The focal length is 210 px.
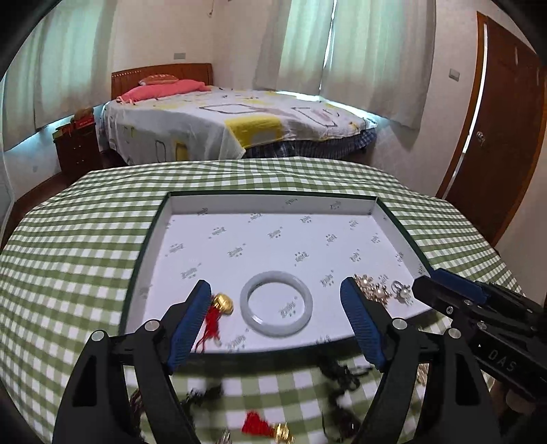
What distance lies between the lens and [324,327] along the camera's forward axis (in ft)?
0.587

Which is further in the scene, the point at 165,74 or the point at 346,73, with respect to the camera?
the point at 165,74

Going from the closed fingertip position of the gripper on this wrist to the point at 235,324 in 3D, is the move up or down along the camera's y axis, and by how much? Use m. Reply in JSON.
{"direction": "down", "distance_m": 0.051}

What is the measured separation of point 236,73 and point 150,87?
105.9 centimetres

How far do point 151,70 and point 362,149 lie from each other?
2397 millimetres

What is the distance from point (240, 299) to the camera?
0.189 meters

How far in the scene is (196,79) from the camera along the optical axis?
2.031 m

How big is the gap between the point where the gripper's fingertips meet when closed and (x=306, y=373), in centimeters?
9.1

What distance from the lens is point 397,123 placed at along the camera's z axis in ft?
4.316

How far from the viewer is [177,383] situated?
4.72 inches

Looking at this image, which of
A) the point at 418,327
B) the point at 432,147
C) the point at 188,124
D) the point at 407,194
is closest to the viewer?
the point at 418,327

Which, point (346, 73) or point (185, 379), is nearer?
point (185, 379)

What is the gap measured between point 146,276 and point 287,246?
0.553 feet

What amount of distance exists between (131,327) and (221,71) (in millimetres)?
2913

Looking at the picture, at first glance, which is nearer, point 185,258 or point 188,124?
point 185,258

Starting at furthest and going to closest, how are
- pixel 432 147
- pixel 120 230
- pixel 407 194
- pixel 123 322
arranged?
pixel 432 147 > pixel 407 194 > pixel 120 230 > pixel 123 322

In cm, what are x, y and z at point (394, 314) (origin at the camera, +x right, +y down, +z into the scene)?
(13.1, 9.6, 19.3)

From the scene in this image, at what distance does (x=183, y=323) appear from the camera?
0.238 ft

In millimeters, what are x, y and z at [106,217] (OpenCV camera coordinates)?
(-273, -18, 254)

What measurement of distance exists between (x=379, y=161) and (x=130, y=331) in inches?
73.75

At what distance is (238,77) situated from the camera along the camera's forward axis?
1980 mm

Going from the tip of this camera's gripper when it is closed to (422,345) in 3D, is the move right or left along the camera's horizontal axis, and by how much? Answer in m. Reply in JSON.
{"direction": "right", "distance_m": 0.056}

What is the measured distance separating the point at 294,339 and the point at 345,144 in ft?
3.921

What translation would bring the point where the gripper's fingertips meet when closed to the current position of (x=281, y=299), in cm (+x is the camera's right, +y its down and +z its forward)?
(0.5, 3.6, 6.9)

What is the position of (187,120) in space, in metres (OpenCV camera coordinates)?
(-0.283, -0.344, 0.561)

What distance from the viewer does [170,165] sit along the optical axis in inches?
17.97

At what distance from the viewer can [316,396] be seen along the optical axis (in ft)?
0.419
